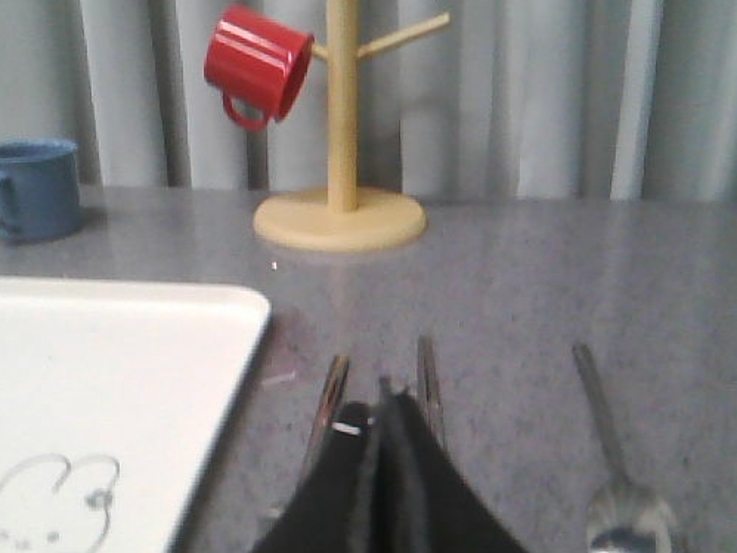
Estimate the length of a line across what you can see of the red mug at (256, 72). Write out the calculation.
Actual size: about 8.1 cm
Edge pixels: (208, 52), (298, 89)
Size in the image = sqrt((298 - 208)^2 + (89 - 52)^2) = 97 px
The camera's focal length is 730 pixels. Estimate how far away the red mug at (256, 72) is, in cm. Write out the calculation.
Distance from the camera = focal length * actual size / size in the image = 730 * 8.1 / 97 = 61.0 cm
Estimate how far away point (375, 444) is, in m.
0.096
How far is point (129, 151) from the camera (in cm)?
71.3
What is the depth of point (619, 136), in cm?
68.6
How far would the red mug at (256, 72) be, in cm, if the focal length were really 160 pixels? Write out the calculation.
Distance from the camera = focal length * actual size / size in the image = 160 * 8.1 / 97 = 13.4 cm
